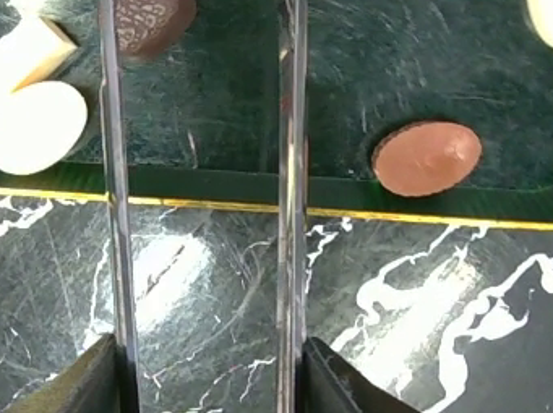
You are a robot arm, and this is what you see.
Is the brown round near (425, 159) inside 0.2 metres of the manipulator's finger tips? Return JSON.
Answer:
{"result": true}
